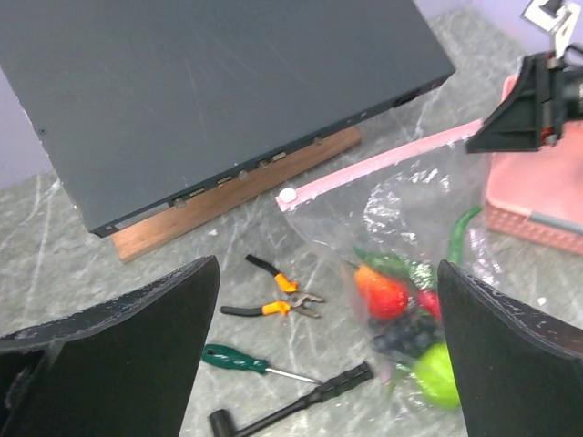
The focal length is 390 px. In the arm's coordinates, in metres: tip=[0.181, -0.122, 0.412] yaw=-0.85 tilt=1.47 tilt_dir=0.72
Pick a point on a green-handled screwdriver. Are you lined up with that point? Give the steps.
Green-handled screwdriver: pixel (220, 355)
Going straight down, the gripper lands at: (329, 413)
Offset right in the image: about -0.140 m
Offset up in the image: about 0.062 m
Image right, in the arm's axes = (cos(yaw), sin(yaw)) = (cos(-0.85), sin(-0.85)) = (0.660, -0.751)
Image up, in the arm's axes = (-sin(yaw), cos(yaw)) = (0.751, 0.660)
Move = offset right * image right + offset up * image up = -0.140 * (0.660, -0.751) + 0.062 * (0.751, 0.660) = (-0.046, 0.146) m
Goal = tip + move = (0.181, -0.122) + (-0.046, 0.146) = (0.135, 0.024) m
Length of the move = sqrt((-0.046)^2 + 0.146^2) = 0.153 m
Lined up (within 0.02 m)? 0.153 >= 0.02, so no
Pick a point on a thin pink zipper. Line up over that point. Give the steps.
Thin pink zipper: pixel (421, 146)
Going straight down, the gripper lands at: (329, 413)
Offset right in the image: about 0.098 m
Offset up in the image: about 0.256 m
Image right, in the arm's axes = (cos(yaw), sin(yaw)) = (cos(-0.85), sin(-0.85)) = (0.660, -0.751)
Image up, in the arm's axes = (-sin(yaw), cos(yaw)) = (0.751, 0.660)
Move = offset right * image right + offset up * image up = 0.098 * (0.660, -0.751) + 0.256 * (0.751, 0.660) = (0.257, 0.095) m
Goal = tip + move = (0.181, -0.122) + (0.257, 0.095) = (0.438, -0.027) m
Length of the move = sqrt(0.257^2 + 0.095^2) = 0.274 m
Already lined up (within 0.02 m)? 0.274 >= 0.02, so no
